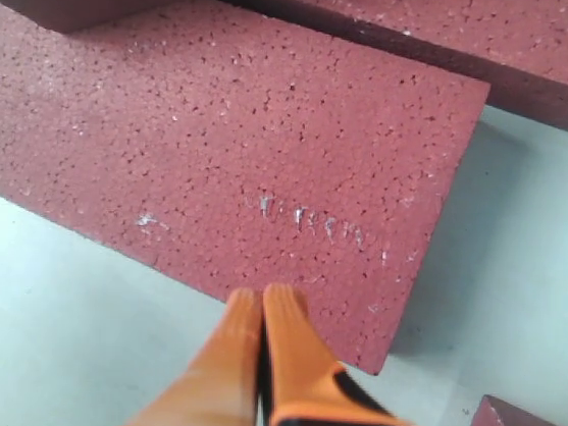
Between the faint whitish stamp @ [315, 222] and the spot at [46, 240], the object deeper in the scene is the spot at [46, 240].
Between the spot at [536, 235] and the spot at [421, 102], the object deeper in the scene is the spot at [536, 235].
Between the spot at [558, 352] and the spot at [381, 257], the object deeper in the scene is the spot at [558, 352].
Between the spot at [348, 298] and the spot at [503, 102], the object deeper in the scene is the spot at [503, 102].
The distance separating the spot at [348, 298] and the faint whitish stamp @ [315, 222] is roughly 3.1 cm.
